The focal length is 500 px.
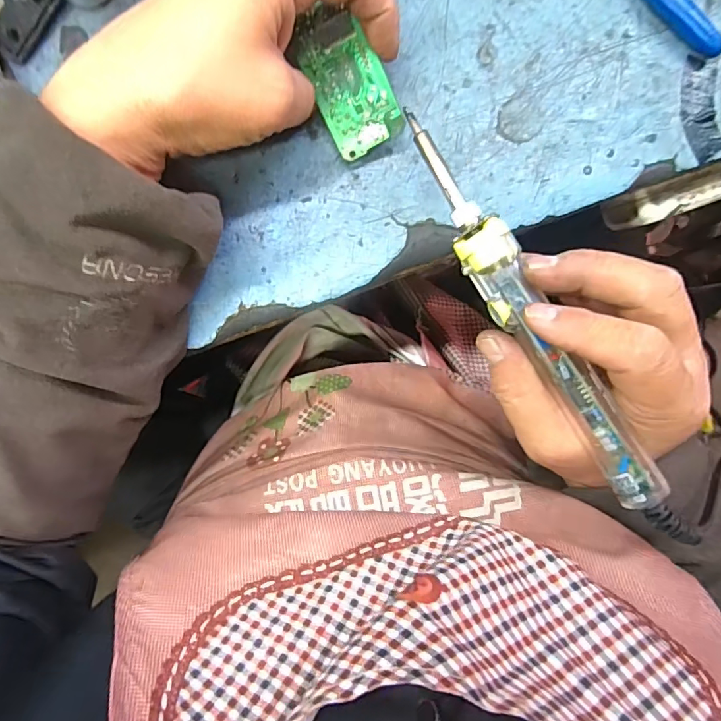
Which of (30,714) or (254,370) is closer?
(30,714)

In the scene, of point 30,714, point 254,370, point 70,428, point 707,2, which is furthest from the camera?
point 254,370

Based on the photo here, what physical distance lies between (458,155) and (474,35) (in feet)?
0.22

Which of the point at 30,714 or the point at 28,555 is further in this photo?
the point at 28,555

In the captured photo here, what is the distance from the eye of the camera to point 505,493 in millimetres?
287

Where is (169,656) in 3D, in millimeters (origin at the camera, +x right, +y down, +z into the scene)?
(-75, 114, 190)

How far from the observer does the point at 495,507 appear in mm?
285

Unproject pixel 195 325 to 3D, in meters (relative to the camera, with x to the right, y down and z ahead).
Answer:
(-0.098, -0.021, 0.282)

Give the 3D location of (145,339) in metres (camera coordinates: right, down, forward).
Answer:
(-0.112, -0.011, 0.247)

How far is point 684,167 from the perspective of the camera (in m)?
0.29

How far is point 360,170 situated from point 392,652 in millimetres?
234

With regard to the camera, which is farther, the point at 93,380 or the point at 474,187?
the point at 474,187

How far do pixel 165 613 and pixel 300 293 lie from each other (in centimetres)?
17.0

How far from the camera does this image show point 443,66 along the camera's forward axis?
0.28 metres

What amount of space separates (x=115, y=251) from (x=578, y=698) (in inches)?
9.15

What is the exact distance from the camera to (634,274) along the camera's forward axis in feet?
0.71

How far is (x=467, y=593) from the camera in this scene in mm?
182

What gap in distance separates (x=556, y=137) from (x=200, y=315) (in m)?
0.23

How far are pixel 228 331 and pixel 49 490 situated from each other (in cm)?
12.2

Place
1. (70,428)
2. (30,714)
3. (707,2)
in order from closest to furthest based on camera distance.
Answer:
(30,714)
(70,428)
(707,2)

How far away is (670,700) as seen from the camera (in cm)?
17.9

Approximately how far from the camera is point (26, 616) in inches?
8.58

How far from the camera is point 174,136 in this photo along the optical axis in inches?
7.96
